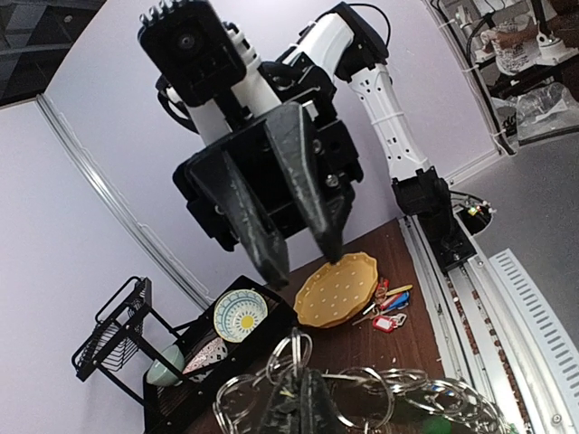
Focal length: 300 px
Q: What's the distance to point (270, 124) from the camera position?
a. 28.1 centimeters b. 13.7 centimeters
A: b. 13.7 centimeters
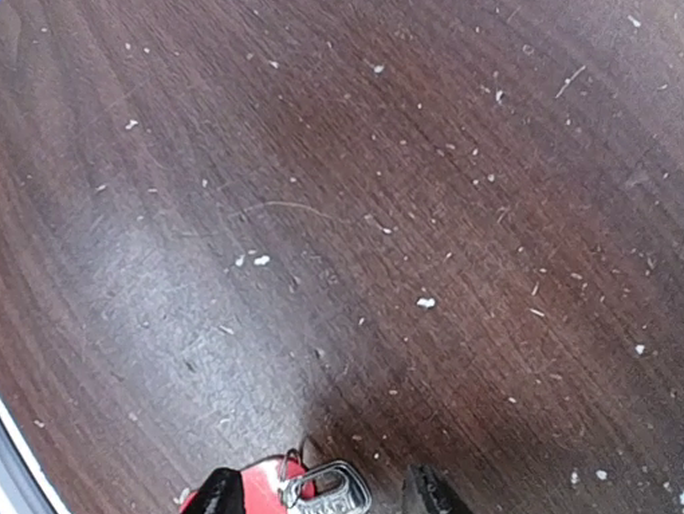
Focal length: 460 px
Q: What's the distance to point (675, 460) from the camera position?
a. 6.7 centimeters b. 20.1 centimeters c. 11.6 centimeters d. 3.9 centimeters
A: c. 11.6 centimeters
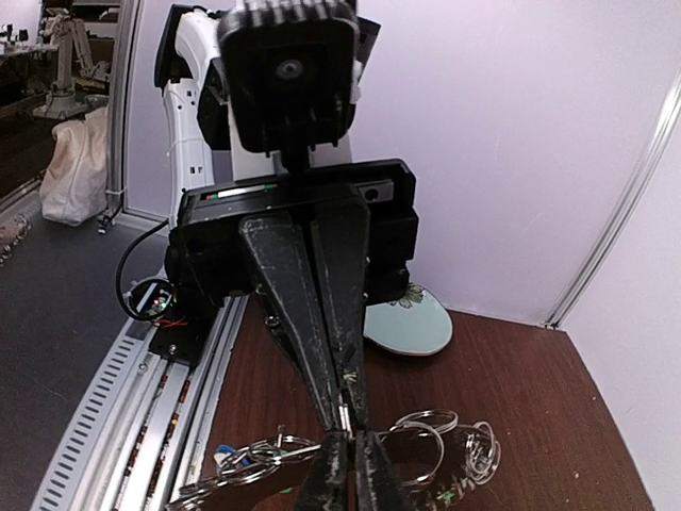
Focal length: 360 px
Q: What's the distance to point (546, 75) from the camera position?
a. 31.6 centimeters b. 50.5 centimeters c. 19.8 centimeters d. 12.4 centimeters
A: b. 50.5 centimeters
